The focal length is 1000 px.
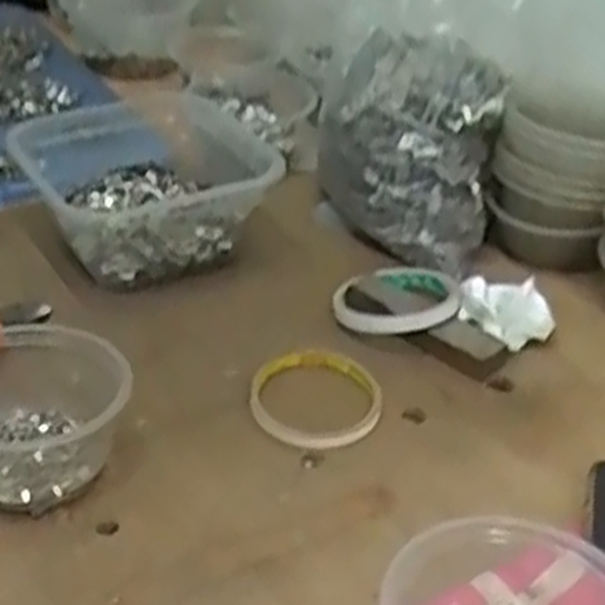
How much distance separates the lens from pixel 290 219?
79.6cm

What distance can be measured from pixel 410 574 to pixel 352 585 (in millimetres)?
65

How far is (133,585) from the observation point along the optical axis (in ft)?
1.641

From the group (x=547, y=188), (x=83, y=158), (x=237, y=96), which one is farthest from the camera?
(x=237, y=96)

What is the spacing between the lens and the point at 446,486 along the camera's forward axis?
0.576m

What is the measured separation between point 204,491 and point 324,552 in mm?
79

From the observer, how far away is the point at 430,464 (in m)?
0.589

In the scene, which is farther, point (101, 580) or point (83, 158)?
point (83, 158)

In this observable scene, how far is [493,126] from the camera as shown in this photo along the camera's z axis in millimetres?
758

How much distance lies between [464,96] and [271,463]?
32.5 cm

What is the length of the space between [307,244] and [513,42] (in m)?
0.230

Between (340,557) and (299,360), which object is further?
(299,360)

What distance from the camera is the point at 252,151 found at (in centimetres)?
84.0

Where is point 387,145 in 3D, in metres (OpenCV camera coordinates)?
(0.061, -0.114, 0.753)

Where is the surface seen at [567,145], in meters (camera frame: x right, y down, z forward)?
(0.187, -0.110, 0.738)

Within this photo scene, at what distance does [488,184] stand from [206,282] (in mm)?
224

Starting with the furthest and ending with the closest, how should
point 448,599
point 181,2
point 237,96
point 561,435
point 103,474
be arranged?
1. point 181,2
2. point 237,96
3. point 561,435
4. point 103,474
5. point 448,599

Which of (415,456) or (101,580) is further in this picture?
(415,456)

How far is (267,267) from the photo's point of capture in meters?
0.746

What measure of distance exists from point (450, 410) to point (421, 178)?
0.636 ft

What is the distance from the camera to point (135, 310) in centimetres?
72.8

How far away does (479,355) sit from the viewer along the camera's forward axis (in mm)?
665

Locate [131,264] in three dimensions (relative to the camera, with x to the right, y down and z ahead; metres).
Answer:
(-0.122, -0.027, 0.718)
